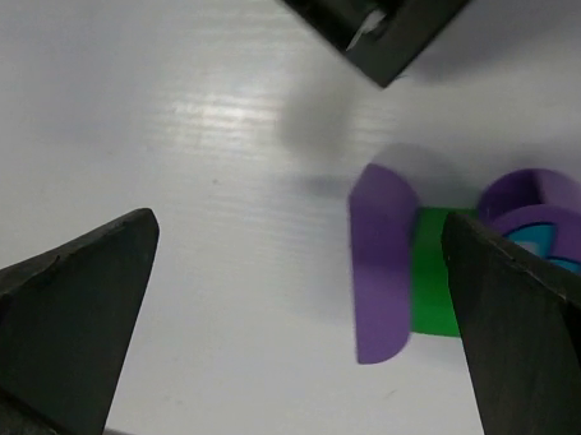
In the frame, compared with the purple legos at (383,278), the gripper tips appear higher.
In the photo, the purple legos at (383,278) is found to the right of the gripper.
